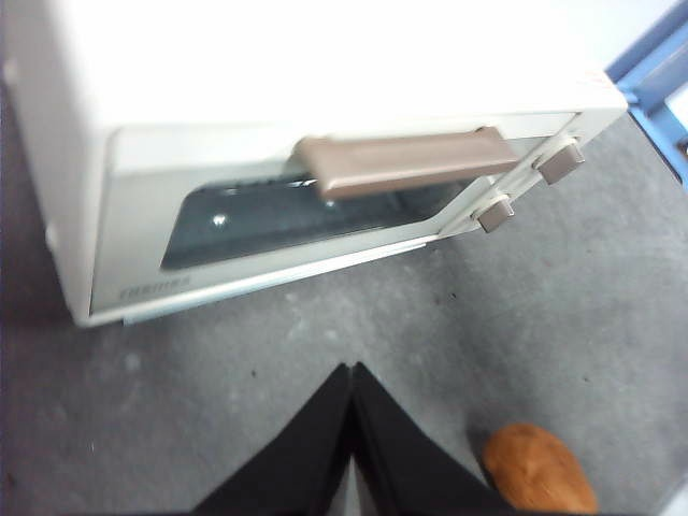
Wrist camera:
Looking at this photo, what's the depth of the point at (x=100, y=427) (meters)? Its depth is about 0.292 m.
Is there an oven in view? yes
